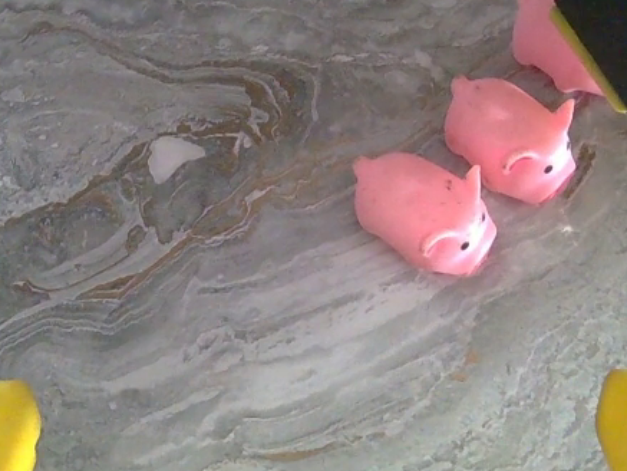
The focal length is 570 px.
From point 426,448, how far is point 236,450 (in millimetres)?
58

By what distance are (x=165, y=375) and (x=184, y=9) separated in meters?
0.150

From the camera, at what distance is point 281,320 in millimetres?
190

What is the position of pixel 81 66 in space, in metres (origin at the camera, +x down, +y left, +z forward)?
(-0.070, 0.097, 0.228)

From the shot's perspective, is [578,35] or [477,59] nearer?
[578,35]

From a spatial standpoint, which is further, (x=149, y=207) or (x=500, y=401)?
(x=149, y=207)

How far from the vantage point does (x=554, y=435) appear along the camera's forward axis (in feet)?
0.569

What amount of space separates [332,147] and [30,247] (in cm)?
11.6

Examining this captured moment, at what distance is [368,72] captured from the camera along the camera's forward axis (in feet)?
0.715

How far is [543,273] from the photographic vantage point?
0.189 meters

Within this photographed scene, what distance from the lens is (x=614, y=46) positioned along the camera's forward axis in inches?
5.47

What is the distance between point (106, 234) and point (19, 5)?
0.123 meters

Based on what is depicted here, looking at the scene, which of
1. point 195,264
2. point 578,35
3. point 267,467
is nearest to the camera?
point 578,35

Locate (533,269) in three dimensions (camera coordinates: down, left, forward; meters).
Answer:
(0.011, -0.073, 0.190)

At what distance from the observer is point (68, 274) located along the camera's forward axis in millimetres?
199

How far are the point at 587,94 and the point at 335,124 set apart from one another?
9.6 cm

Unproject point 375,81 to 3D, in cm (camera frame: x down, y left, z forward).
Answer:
(-6.0, -2.4, 21.7)

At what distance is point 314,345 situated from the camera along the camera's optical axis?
0.186m

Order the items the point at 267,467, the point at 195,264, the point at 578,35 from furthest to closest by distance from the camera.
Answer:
1. the point at 195,264
2. the point at 267,467
3. the point at 578,35

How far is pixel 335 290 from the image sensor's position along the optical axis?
19.2cm

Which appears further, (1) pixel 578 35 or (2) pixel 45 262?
(2) pixel 45 262

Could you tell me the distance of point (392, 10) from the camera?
22.7cm

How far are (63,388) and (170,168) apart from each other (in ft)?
0.275
